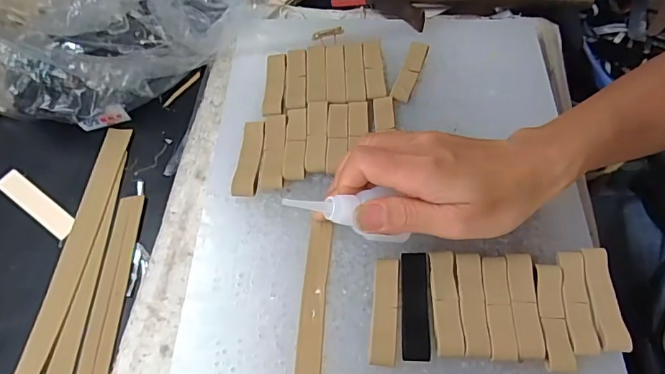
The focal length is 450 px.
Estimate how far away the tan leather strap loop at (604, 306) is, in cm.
27.4
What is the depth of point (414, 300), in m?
0.271
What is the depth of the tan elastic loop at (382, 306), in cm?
27.1
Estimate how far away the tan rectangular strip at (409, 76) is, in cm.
36.5
